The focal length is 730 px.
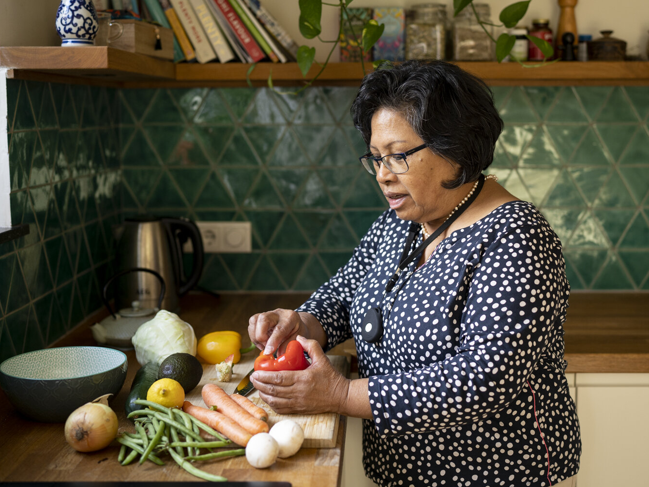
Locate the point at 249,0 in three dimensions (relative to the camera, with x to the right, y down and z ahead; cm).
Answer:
(-21, -68, 202)

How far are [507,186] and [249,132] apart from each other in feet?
2.70

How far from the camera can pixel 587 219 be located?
7.56 feet

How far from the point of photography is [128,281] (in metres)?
1.98

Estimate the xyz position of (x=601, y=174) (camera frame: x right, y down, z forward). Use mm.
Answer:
(851, -212, 2283)

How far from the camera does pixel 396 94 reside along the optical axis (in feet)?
4.43

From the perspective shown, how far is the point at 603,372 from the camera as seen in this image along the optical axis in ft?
5.85

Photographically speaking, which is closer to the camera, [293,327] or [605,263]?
[293,327]

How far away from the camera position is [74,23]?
1.53 m

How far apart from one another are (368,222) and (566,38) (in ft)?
2.56

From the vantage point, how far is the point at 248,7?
2037mm

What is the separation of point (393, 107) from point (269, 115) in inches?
38.0

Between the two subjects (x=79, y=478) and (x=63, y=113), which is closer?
(x=79, y=478)

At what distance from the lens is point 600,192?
2.29m

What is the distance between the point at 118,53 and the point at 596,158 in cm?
148

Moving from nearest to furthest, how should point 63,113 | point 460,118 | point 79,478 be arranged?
1. point 79,478
2. point 460,118
3. point 63,113

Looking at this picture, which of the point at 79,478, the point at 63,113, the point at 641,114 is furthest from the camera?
the point at 641,114

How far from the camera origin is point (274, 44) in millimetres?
2042

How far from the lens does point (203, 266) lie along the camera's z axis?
2.24 m

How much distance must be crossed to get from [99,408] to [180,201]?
120 cm

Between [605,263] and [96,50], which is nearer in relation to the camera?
[96,50]

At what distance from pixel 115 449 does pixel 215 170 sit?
1226 mm

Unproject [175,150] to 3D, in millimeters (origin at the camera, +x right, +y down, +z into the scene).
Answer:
(-468, -293, 2286)
